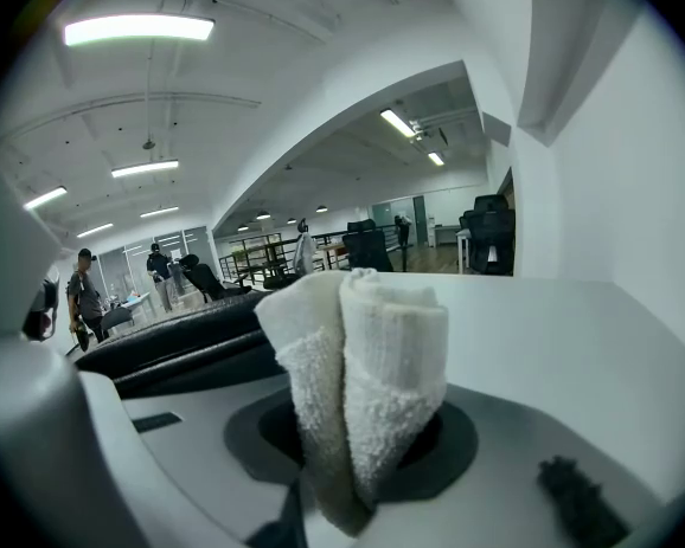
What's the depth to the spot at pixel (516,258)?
The camera is 1017 mm from the spot at pixel (516,258).
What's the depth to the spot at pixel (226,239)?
The camera is 5501 mm from the spot at pixel (226,239).
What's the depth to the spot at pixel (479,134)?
The camera is 3009 mm from the spot at pixel (479,134).
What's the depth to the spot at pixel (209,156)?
The camera is 3769 mm from the spot at pixel (209,156).
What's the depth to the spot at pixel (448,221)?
The camera is 4964 mm from the spot at pixel (448,221).
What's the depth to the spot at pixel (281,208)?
The camera is 5388 mm from the spot at pixel (281,208).
